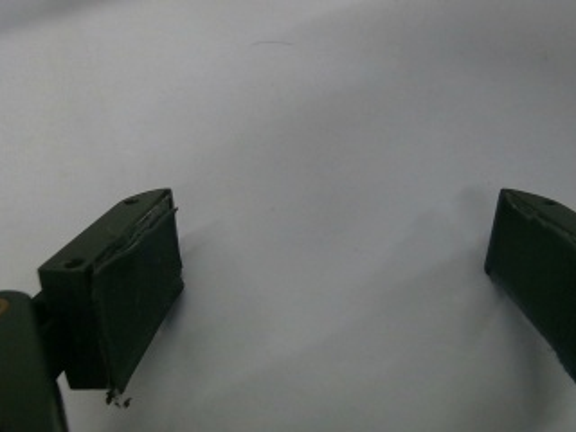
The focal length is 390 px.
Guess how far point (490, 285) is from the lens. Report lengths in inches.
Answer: 4.1 inches
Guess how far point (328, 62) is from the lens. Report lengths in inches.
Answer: 5.5 inches
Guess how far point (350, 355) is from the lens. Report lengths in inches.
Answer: 3.8 inches
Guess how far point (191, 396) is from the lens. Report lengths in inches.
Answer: 3.8 inches
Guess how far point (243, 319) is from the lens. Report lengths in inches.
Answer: 4.0 inches
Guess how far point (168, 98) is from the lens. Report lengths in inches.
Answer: 5.3 inches
